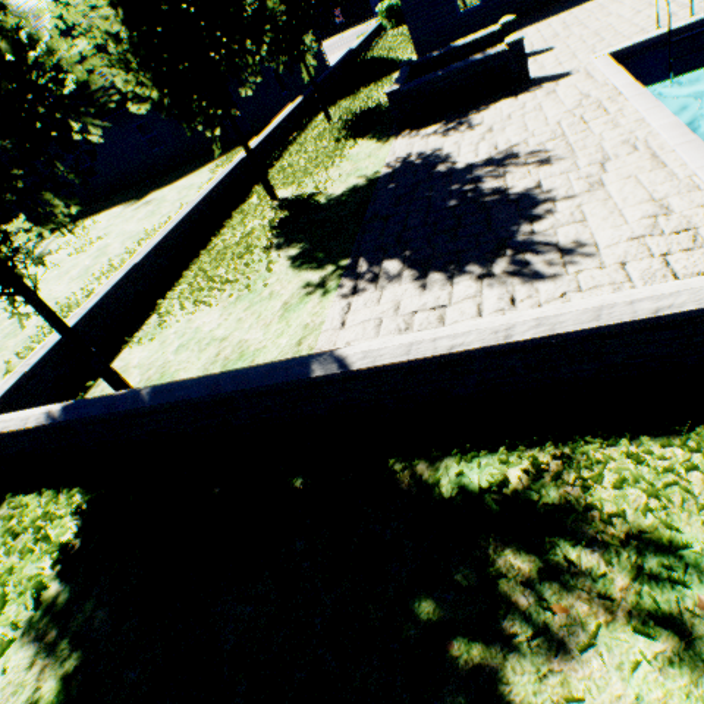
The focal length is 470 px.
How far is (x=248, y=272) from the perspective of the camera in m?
9.16

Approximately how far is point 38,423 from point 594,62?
42.1ft

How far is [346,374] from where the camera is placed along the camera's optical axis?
441 centimetres

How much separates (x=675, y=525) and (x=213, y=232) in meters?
11.6

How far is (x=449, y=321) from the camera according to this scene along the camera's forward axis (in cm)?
552

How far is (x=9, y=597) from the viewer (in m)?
5.21

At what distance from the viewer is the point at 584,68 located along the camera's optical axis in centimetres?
1026

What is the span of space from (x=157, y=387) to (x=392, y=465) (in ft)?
9.41

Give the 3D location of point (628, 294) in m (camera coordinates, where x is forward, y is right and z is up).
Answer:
(3.50, 2.11, 0.45)

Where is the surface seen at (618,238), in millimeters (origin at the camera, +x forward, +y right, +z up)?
(5354, 3139, 1353)

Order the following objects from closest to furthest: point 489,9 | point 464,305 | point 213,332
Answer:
1. point 464,305
2. point 213,332
3. point 489,9

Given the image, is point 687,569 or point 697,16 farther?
point 697,16

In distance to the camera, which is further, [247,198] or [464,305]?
[247,198]

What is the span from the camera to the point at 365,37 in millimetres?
30506

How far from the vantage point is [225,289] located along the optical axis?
9.03 metres

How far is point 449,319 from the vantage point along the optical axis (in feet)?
18.2

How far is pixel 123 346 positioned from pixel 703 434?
8760 mm

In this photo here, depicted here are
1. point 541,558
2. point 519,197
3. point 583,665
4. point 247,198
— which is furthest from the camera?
point 247,198

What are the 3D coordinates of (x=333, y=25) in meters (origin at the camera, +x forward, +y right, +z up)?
(57.75, -2.33, 42.24)

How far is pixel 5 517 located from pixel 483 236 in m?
7.34

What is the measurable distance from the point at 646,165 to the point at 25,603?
905cm

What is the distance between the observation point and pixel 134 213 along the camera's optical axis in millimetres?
19091

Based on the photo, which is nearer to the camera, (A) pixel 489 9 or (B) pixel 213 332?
(B) pixel 213 332
